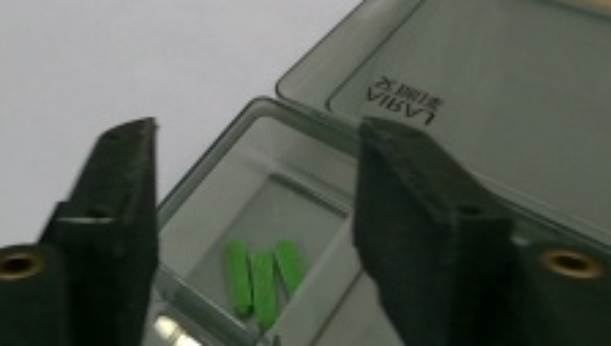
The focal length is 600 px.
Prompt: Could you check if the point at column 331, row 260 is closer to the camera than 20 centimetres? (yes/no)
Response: yes

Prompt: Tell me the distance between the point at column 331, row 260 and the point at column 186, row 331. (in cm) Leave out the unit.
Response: 6.0

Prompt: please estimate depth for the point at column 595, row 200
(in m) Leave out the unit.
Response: 0.207

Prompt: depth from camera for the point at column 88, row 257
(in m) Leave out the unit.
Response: 0.070

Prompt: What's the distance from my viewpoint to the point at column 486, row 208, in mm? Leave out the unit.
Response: 76

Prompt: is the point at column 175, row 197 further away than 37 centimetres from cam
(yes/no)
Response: no

